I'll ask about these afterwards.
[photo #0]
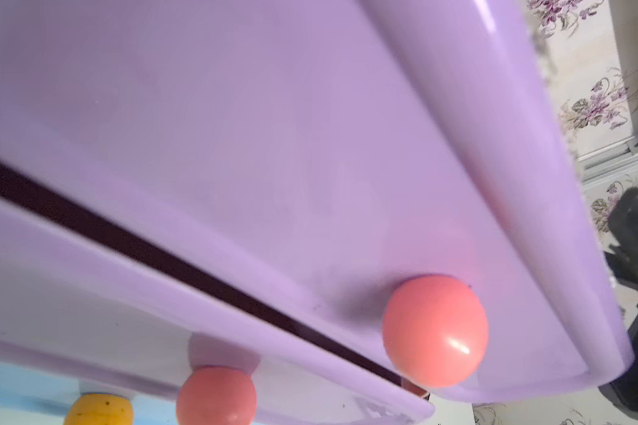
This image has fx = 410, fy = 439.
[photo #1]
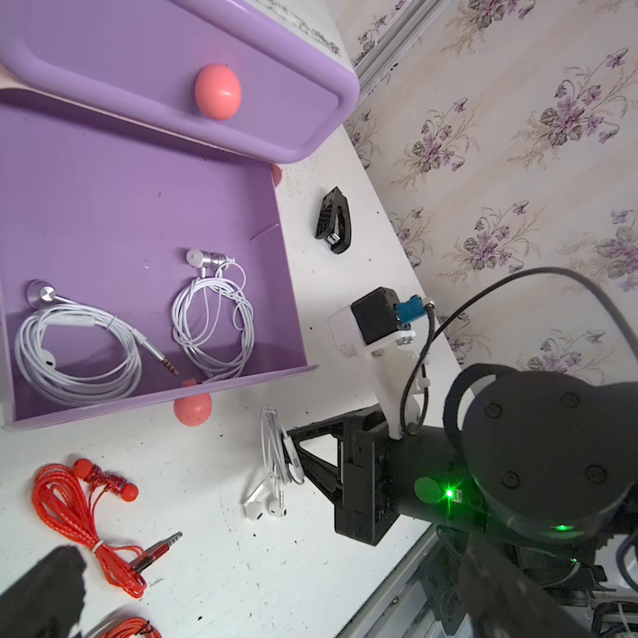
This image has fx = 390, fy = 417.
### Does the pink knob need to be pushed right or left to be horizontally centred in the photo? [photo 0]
left

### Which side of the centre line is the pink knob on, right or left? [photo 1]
left

